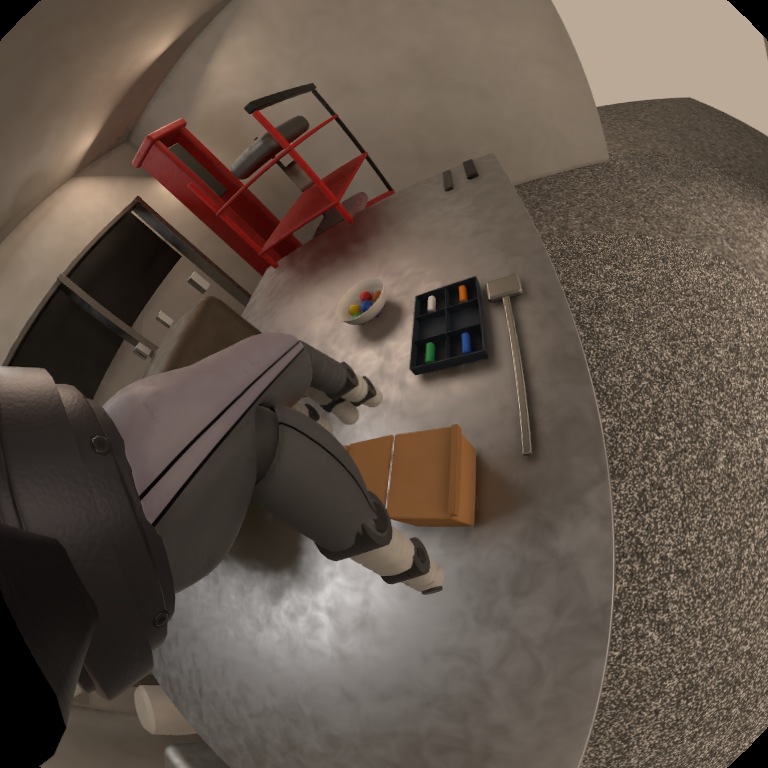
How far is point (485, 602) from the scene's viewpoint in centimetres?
35.0

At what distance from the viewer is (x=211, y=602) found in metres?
0.623

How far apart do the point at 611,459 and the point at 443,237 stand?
1036 mm

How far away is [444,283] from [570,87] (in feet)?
8.238

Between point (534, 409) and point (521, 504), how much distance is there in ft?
0.509

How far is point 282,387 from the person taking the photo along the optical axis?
0.092 metres

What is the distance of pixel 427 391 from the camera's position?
60.7 cm

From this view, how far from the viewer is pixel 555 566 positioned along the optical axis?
0.326 metres

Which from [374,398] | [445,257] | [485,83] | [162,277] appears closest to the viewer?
[374,398]

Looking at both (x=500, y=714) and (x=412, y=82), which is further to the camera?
(x=412, y=82)

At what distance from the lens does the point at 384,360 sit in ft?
2.370

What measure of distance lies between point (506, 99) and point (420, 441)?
273.0 cm

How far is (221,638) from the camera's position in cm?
53.9

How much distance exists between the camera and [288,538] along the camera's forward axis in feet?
1.984

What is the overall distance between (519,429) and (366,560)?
0.429 m

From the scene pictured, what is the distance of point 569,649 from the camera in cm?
24.7

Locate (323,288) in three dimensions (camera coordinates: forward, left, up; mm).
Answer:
(1119, 228, 360)

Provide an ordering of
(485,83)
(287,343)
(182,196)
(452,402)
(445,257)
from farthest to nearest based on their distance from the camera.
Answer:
(182,196), (485,83), (445,257), (452,402), (287,343)

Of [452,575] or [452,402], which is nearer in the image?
[452,575]

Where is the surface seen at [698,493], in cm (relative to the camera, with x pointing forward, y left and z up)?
(67.5, -117.1, -40.8)

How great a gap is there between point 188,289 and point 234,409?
10.610 ft

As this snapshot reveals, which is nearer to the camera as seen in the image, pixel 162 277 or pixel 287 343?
pixel 287 343

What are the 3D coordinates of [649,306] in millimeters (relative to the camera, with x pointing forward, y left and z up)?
(1120, -1329, 388)
